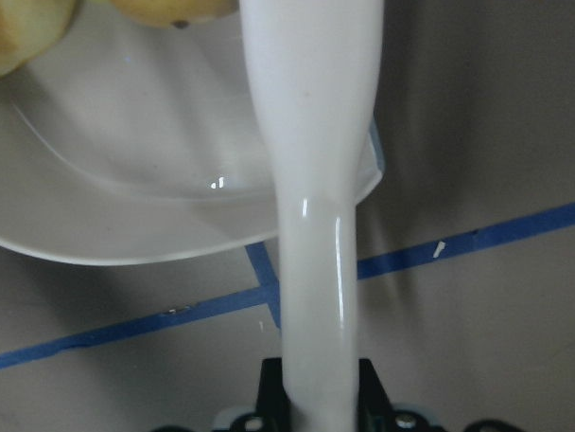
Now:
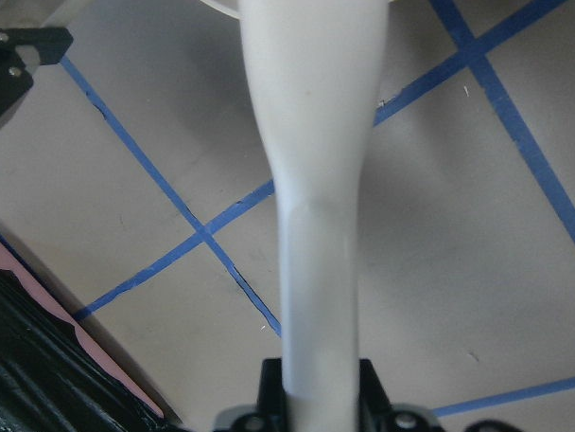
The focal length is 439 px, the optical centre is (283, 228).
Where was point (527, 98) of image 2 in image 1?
hidden
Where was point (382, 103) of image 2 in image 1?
[175, 311]
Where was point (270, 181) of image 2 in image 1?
[37, 345]
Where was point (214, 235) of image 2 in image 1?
out of view
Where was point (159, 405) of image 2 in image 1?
out of view
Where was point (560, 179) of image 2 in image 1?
out of view
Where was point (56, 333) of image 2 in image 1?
out of view
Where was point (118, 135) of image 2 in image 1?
out of view
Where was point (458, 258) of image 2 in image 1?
out of view
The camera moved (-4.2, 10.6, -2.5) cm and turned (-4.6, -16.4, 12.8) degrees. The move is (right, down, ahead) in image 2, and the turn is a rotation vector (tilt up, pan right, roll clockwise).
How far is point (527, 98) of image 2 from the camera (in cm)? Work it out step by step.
In image 1: hidden, so can't triangulate
Estimated depth ~ 24.2 cm
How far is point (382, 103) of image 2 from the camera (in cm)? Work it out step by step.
In image 1: (175, 311)
Lens distortion: small
Without the rotation = (175, 311) rotated by (4.6, 16.4, -12.8) degrees = (319, 281)
Parallax in y = 281 - 103 = 178 px
Pixels from centre = 281 - 228 = 53 px
Depth = (focal length * move down - pixels from centre * move ahead) / parallax = (439 * 10.6 - 53 * (-2.5)) / 178 = (4653.4 - (-132.5)) / 178 = 4785.9 / 178 = 26.9 cm
